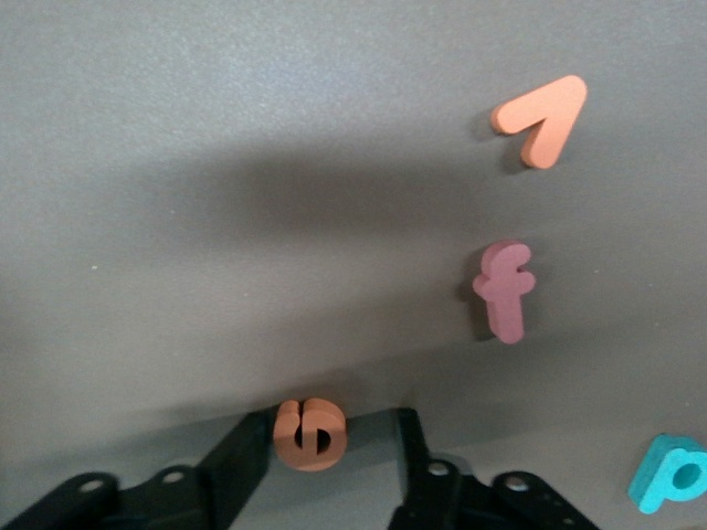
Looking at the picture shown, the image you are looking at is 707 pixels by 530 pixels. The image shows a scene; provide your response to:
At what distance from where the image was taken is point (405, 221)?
0.433ft

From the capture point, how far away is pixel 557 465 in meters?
0.164

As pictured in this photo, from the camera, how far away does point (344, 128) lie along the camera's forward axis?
123mm

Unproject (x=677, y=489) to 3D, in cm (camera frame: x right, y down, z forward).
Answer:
(12.3, 8.4, 16.3)

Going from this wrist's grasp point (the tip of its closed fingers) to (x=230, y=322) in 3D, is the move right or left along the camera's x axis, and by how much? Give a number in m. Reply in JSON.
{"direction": "left", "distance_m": 0.030}

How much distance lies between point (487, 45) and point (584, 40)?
28 mm

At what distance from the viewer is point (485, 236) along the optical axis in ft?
0.444

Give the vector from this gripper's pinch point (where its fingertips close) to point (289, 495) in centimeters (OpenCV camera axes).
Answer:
(-1.5, 2.2, -0.5)

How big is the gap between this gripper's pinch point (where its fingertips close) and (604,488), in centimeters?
11.2

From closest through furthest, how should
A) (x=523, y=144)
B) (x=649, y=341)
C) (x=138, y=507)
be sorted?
(x=138, y=507), (x=523, y=144), (x=649, y=341)

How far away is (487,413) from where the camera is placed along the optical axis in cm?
15.4

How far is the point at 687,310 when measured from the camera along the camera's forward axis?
148 millimetres

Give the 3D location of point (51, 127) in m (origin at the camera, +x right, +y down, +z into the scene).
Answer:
(-0.084, -0.039, 0.117)

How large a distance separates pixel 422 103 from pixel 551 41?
0.132 ft

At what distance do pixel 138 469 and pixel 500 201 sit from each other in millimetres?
154

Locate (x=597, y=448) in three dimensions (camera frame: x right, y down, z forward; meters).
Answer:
(0.092, 0.069, 0.163)

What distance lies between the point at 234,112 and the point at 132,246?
0.051 m

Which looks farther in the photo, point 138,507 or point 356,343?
point 356,343

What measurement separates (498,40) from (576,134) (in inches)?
1.43

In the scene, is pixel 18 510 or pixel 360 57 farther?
pixel 18 510

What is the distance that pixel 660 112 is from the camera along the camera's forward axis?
128 millimetres

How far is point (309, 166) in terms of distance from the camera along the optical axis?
12.5cm

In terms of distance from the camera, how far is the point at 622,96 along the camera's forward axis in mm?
126

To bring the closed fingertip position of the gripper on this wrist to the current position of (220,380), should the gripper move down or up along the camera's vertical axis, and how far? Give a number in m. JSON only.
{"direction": "up", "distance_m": 0.025}

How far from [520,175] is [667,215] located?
5.2 cm

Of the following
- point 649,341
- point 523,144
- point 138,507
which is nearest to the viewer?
point 138,507
